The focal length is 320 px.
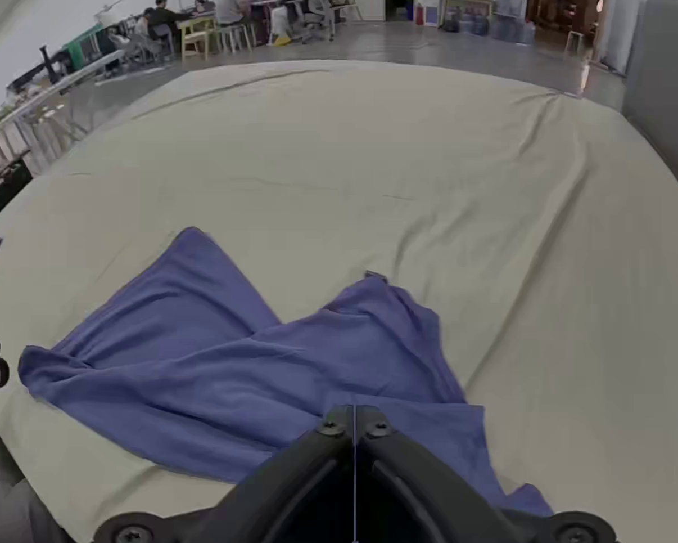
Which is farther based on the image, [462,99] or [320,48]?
[320,48]

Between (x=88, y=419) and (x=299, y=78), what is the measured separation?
106.5 centimetres

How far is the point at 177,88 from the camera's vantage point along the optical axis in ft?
3.554

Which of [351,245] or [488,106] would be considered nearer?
[351,245]

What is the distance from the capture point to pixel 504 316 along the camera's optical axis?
1.060ft

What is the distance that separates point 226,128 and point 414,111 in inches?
18.17

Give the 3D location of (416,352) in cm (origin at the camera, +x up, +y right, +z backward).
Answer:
(-8.0, 7.6, -30.2)

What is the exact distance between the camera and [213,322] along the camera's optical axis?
350 millimetres

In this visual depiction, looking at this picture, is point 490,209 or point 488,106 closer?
point 490,209

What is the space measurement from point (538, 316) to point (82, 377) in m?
0.540

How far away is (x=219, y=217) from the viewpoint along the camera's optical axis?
47.7 cm

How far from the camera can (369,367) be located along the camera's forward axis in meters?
0.299

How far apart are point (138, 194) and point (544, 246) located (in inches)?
28.51

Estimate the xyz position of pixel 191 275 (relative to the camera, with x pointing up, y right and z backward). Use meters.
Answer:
(-0.006, -0.197, -0.398)

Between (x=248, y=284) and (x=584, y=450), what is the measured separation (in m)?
0.415

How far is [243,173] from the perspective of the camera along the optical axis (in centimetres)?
55.7

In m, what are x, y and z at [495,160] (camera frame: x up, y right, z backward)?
(0.211, 0.294, -0.533)

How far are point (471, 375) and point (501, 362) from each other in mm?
37

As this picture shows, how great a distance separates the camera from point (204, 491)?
0.759 ft

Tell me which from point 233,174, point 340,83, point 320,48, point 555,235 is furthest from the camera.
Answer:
point 320,48

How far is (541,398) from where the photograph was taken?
258mm

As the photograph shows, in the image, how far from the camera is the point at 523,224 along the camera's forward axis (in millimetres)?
415

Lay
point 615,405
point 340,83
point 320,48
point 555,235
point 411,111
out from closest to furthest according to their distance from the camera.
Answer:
point 615,405, point 555,235, point 411,111, point 340,83, point 320,48
